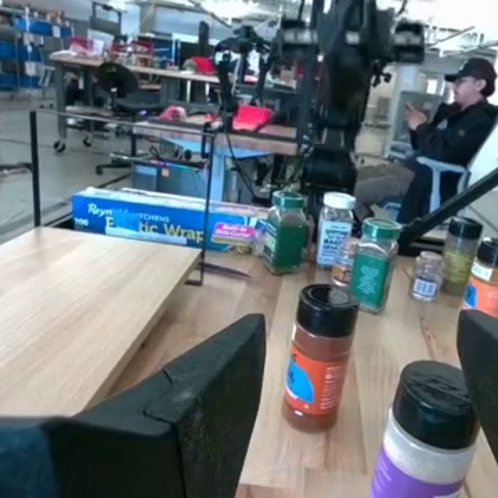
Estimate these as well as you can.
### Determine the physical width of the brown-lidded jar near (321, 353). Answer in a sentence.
To fit around the brown-lidded jar near (321, 353), the fingers should spread 4.1 centimetres.

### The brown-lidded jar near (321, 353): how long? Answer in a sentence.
Physically, the brown-lidded jar near (321, 353) is about 10.2 centimetres in length.

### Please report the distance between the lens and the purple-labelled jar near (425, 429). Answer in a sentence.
The distance from the camera to the purple-labelled jar near (425, 429) comes out to 21.0 centimetres.

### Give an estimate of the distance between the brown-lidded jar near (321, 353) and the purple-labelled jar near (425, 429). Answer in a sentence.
Measured point to point, the brown-lidded jar near (321, 353) and the purple-labelled jar near (425, 429) are 11.7 centimetres apart.

